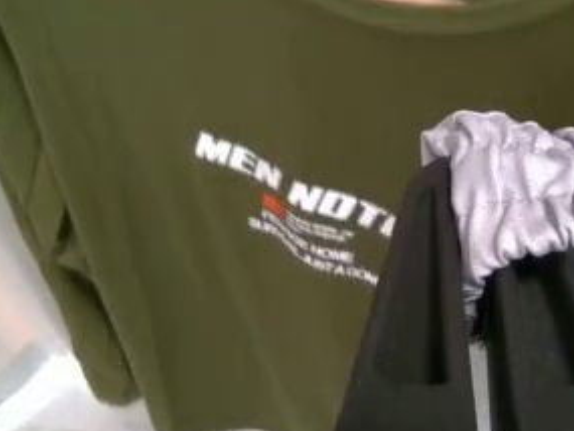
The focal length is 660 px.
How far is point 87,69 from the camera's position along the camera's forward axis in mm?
340

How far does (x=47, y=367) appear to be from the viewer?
1279mm

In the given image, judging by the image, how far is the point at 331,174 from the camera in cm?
33.1

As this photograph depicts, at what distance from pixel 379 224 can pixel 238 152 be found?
0.266 feet

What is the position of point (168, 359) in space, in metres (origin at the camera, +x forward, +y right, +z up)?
(0.545, -0.090, -0.113)

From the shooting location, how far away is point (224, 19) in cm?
29.3

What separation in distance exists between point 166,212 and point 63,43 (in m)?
0.116

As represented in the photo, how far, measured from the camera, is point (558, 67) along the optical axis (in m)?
0.246

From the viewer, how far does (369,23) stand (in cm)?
26.3

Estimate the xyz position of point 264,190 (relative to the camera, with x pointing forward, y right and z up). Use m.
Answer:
(0.356, -0.010, 0.013)

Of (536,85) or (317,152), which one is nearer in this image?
(536,85)

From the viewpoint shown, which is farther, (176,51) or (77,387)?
(77,387)

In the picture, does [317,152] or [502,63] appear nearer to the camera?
[502,63]

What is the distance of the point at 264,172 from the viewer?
347mm

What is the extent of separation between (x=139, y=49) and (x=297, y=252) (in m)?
0.137

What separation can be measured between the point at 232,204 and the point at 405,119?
4.85 inches

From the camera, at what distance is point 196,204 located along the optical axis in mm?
391

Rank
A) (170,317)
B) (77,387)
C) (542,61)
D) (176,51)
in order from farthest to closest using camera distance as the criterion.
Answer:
1. (77,387)
2. (170,317)
3. (176,51)
4. (542,61)

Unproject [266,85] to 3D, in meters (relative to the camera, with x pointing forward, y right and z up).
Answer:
(0.310, -0.008, 0.060)

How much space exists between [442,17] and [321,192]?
120 millimetres

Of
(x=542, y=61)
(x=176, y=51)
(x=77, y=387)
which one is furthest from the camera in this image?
(x=77, y=387)

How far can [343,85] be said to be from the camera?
29.4cm

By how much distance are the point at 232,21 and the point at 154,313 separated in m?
0.273
